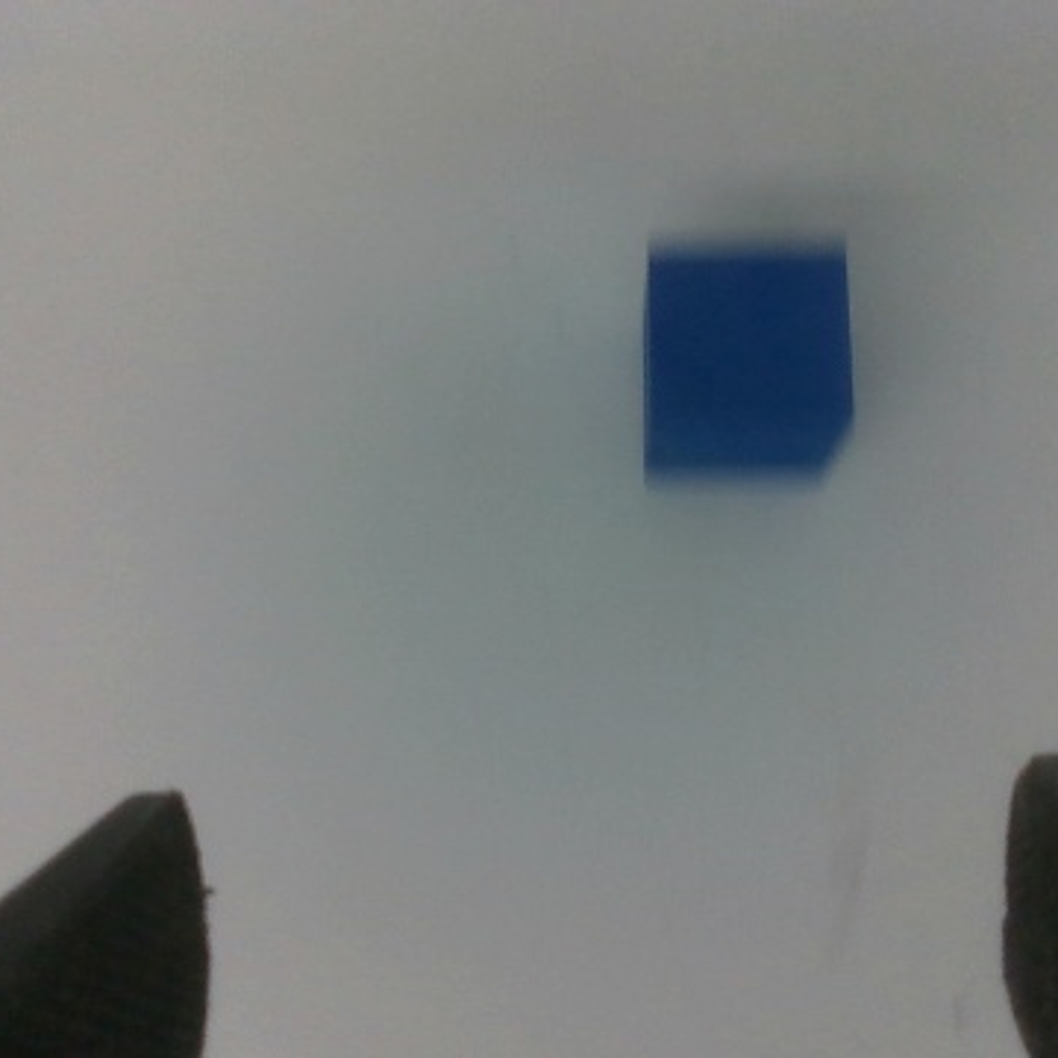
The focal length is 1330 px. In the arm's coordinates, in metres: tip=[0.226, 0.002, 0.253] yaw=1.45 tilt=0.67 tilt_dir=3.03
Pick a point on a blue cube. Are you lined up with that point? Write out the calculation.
Blue cube: pixel (750, 360)
Where the gripper would land if lowered vertically: (620, 895)
Offset right in the picture ~ 0.035 m
Offset up in the picture ~ 0.116 m
Picture right, in the arm's axes = (cos(yaw), sin(yaw)) = (cos(1.45), sin(1.45)) = (0.121, 0.993)
Picture up, in the arm's axes = (-sin(yaw), cos(yaw)) = (-0.993, 0.121)
Move = offset right * picture right + offset up * picture up = 0.035 * (0.121, 0.993) + 0.116 * (-0.993, 0.121) = (-0.111, 0.049) m
New position = tip + move = (0.226, 0.002) + (-0.111, 0.049) = (0.115, 0.051) m
Length of the move = sqrt((-0.111)**2 + 0.049**2) = 0.121 m
Lined up (within 0.02 m)? 0.121 >= 0.02, so no
